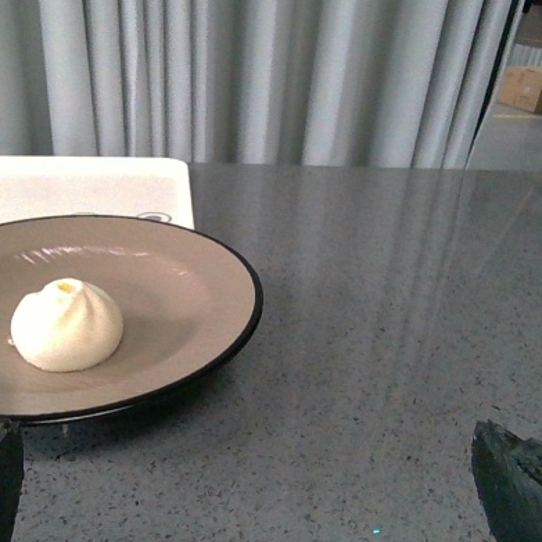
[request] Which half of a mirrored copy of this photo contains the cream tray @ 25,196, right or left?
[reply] right
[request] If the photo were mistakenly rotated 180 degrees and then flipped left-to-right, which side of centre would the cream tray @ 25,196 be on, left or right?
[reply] left
